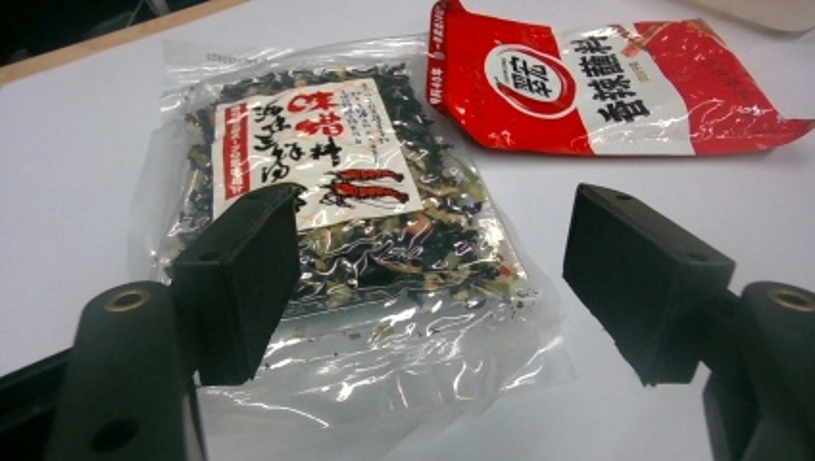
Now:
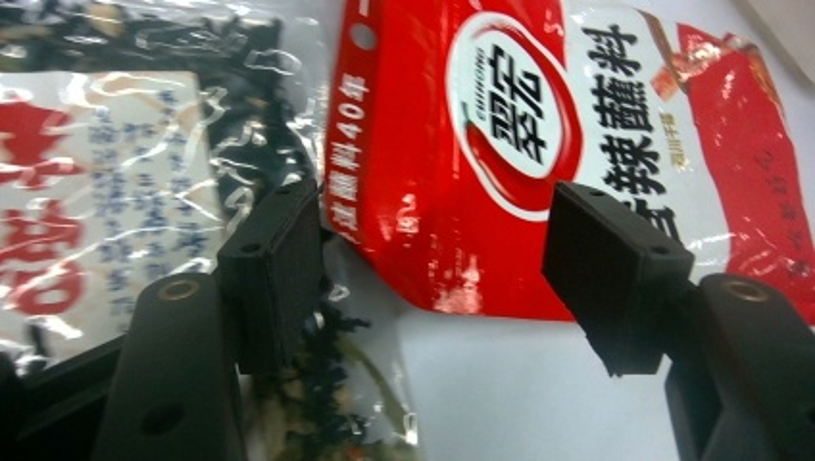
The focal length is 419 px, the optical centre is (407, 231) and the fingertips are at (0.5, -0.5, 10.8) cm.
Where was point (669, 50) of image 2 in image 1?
[631, 36]
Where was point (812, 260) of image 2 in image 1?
[758, 103]
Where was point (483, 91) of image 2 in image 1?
[507, 73]
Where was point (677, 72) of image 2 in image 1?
[638, 43]
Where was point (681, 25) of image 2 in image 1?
[637, 24]
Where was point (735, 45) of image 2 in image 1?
[678, 21]
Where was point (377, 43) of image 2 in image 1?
[445, 57]
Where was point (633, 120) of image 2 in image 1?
[610, 70]
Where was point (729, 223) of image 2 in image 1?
[684, 96]
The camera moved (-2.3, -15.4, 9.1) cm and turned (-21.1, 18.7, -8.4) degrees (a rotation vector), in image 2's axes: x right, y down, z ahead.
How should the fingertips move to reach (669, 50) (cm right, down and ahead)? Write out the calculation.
Match in image 1: (631, 36)
Lens distortion: small
Without the rotation = (631, 36) rotated by (21.1, -18.7, 8.4) degrees = (549, -120)
Parallax in y = -120 - 50 = -170 px
Pixels from centre = -120 - 231 = -351 px
Depth = (focal length * move down - pixels from centre * move ahead) / parallax = (419 * (-15.4) - (-351) * 9.1) / (-170) = (-6452.6 - (-3194.1)) / (-170) = -3258.5 / (-170) = 19.2 cm
Right of the camera ≈ 12.2 cm
Down from the camera ≈ -8.4 cm
Offset = (right, down, depth) - fingertips = (12.2, -8.4, 19.2) - (0.5, -0.5, 10.8) = (11.7, -7.9, 8.4) cm
Would closing now pinch that exact spot? no
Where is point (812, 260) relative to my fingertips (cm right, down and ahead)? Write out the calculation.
Match in image 1: (758, 103)
Lens distortion: small
Without the rotation = (758, 103) rotated by (21.1, -18.7, 8.4) degrees = (627, -1)
Parallax in y = -1 - 260 = -261 px
Pixels from centre = -1 - 231 = -232 px
Depth = (focal length * move down - pixels from centre * move ahead) / parallax = (419 * (-15.4) - (-232) * 9.1) / (-261) = (-6452.6 - (-2111.2)) / (-261) = -4341.4 / (-261) = 16.6 cm
Right of the camera ≈ 16.2 cm
Down from the camera ≈ 1.2 cm
Offset = (right, down, depth) - fingertips = (16.2, 1.2, 16.6) - (0.5, -0.5, 10.8) = (15.7, 1.7, 5.8) cm
Would closing now pinch that exact spot? no
